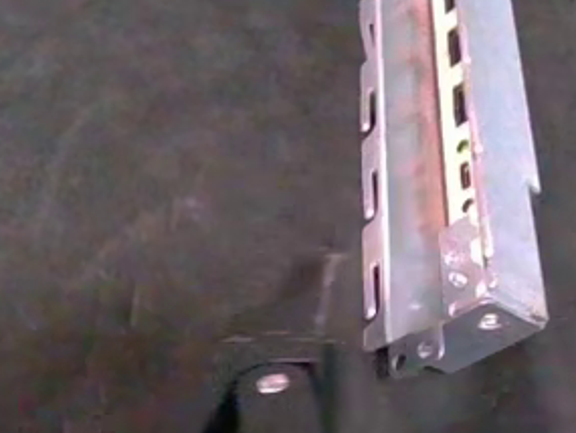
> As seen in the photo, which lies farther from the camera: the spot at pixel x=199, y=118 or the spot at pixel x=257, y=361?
the spot at pixel x=199, y=118
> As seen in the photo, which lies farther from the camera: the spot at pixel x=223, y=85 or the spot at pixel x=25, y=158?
the spot at pixel x=223, y=85
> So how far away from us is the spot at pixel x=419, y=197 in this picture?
around 17 cm
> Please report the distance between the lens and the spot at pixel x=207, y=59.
around 19 cm
